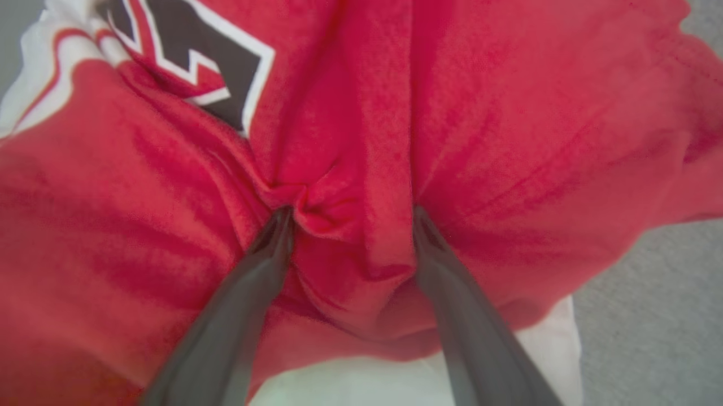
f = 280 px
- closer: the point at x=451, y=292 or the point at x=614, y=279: point at x=451, y=292
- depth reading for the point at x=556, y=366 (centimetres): 9.8
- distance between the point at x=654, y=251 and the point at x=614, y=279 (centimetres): 1.8
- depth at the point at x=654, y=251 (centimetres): 9.3
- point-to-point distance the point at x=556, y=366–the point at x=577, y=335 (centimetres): 1.4
